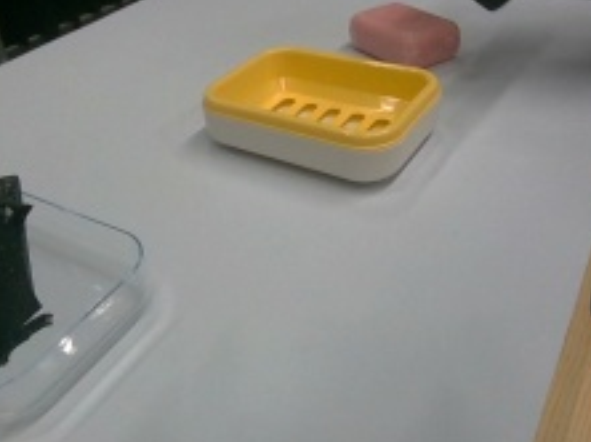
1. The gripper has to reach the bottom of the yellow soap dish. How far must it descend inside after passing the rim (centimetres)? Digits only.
2.6
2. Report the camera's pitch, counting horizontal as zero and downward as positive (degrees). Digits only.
38
